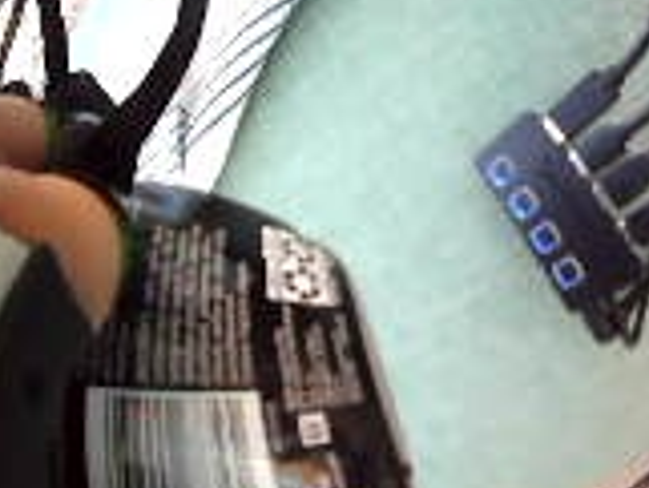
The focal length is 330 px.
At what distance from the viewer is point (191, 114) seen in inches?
8.03

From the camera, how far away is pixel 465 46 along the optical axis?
139 mm

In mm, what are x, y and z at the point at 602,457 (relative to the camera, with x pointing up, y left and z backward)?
(-160, -181, -141)

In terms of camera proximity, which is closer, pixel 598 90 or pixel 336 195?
pixel 598 90

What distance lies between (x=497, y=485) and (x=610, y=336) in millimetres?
173

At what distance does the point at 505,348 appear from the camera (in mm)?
164

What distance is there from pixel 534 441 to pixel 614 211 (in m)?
0.169

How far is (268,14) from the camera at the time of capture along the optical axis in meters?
0.174

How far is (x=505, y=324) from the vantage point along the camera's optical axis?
161 millimetres

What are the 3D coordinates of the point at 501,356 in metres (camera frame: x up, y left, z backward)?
(-0.068, -0.099, -0.165)

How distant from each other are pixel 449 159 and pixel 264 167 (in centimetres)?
11.8

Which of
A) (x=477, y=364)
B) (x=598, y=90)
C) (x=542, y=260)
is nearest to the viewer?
(x=598, y=90)

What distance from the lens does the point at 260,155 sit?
21.4 cm

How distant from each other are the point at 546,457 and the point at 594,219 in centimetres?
18.3

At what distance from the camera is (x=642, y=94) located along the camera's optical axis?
0.100m

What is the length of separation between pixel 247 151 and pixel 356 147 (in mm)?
80

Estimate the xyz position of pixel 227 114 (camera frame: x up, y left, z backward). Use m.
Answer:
(0.083, 0.068, -0.207)

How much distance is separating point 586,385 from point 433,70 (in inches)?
8.08

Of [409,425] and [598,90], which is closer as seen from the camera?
[598,90]

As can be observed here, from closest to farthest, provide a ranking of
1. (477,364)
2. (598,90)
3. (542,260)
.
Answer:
(598,90) → (542,260) → (477,364)

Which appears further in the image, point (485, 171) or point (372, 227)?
point (372, 227)

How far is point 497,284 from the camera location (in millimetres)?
158

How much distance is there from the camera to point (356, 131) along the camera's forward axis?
0.180 metres
